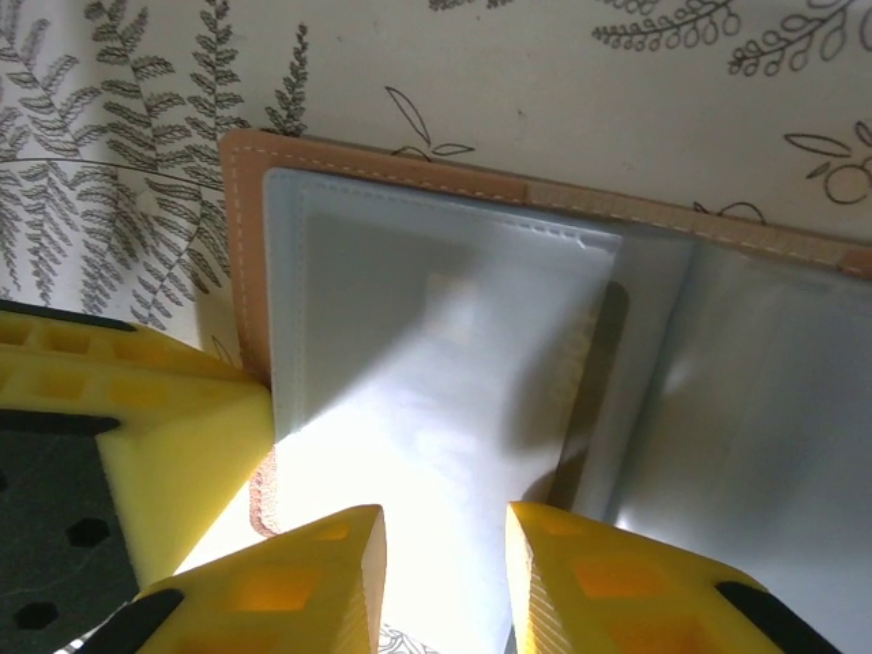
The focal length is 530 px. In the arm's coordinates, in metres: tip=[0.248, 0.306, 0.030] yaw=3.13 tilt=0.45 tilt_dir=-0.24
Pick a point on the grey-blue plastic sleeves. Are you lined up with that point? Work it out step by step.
Grey-blue plastic sleeves: pixel (436, 341)
Where the gripper would land: (462, 505)
Error right in the image: about -0.004 m
Error up in the image: about 0.033 m
Image right, in the arm's axes = (cos(yaw), sin(yaw)) = (cos(3.13), sin(3.13)) = (-1.000, 0.012)
Image up, in the arm's axes = (-sin(yaw), cos(yaw)) = (-0.012, -1.000)
Move = error right * image right + error up * image up = -0.004 * (-1.000, 0.012) + 0.033 * (-0.012, -1.000) = (0.004, -0.033) m
New position = tip + move = (0.248, 0.306) + (0.004, -0.033) = (0.252, 0.273) m
Length of the move = sqrt(0.004^2 + (-0.033)^2) = 0.033 m
Lined up (within 0.02 m)? 0.033 >= 0.02, so no
